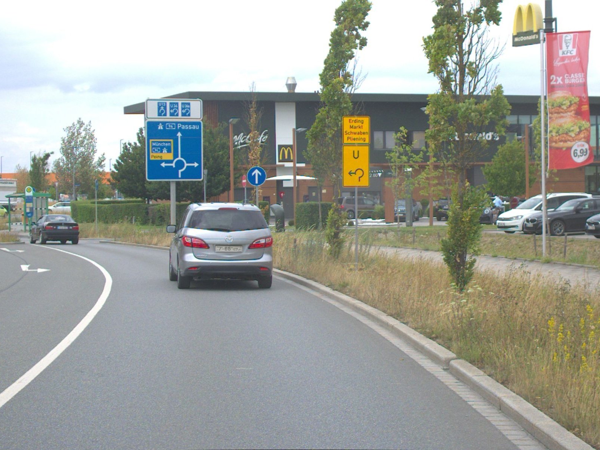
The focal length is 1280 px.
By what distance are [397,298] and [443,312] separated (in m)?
3.14

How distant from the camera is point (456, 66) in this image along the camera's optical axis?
61.2 feet

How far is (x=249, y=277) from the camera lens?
23345 mm

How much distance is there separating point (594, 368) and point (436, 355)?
3846 mm

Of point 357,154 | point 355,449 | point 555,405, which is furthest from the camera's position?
point 357,154

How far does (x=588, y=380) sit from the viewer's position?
957cm

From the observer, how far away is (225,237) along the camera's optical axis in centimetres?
2266

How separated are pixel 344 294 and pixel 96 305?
4136 mm

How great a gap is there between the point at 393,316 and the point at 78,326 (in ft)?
13.0

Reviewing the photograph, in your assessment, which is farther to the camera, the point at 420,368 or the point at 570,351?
the point at 420,368

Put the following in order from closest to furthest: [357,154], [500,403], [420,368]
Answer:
1. [500,403]
2. [420,368]
3. [357,154]

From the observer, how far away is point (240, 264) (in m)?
22.6

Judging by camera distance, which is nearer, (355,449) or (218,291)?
(355,449)

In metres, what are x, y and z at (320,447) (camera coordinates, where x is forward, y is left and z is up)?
(8.06, -0.13, -1.38)

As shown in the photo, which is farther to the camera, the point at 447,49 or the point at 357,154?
the point at 357,154

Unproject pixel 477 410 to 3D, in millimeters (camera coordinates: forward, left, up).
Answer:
(9494, -1306, -1361)

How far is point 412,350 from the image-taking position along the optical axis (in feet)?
44.2

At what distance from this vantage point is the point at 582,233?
167 ft

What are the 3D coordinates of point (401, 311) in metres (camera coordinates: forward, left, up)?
(16.84, -1.32, -1.12)

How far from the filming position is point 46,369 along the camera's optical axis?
11676 millimetres

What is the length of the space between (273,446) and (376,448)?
66 cm

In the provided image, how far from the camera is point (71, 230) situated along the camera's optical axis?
56.1m

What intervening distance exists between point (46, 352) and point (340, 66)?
17370 mm
